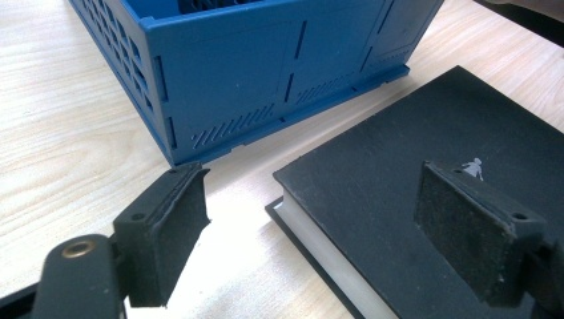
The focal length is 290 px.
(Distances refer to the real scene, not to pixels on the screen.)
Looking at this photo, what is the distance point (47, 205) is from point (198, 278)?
9.2 centimetres

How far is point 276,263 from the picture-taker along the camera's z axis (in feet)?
0.517

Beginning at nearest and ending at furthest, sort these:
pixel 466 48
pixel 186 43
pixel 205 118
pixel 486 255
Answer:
pixel 486 255 < pixel 186 43 < pixel 205 118 < pixel 466 48

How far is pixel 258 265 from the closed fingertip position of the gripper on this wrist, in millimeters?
70

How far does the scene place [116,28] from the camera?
0.504 feet

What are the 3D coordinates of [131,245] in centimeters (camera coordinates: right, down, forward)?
(-3.3, 1.9, 6.4)

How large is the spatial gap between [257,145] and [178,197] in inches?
5.07

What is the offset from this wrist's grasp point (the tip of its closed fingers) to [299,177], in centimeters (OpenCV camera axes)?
(-0.1, 0.3, 3.6)

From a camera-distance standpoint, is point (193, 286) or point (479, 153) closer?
point (193, 286)

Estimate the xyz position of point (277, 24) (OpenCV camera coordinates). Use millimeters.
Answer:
(-2, -69, 146)

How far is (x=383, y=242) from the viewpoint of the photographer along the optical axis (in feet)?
0.443

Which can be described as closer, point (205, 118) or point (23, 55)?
point (205, 118)

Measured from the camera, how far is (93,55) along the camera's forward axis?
0.755 feet

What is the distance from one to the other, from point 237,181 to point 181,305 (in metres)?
0.076

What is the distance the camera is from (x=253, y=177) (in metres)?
0.188

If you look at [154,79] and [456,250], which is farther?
[154,79]

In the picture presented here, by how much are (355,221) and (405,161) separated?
56 mm

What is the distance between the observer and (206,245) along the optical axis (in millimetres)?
157

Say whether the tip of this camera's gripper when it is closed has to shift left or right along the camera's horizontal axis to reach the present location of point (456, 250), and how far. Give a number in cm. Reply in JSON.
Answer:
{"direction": "right", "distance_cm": 3.7}

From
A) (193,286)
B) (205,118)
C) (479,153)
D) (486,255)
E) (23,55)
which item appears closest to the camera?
(486,255)

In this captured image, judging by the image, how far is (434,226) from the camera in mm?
87

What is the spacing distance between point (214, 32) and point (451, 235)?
0.118 meters

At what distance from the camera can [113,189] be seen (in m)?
0.166

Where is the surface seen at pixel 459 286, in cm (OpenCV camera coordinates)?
(8.1, 5.8, 12.9)

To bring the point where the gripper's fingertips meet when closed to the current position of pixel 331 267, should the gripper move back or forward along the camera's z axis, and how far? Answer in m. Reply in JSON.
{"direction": "forward", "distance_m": 0.035}

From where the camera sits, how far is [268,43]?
5.97 inches

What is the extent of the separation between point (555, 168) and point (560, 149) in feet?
0.081
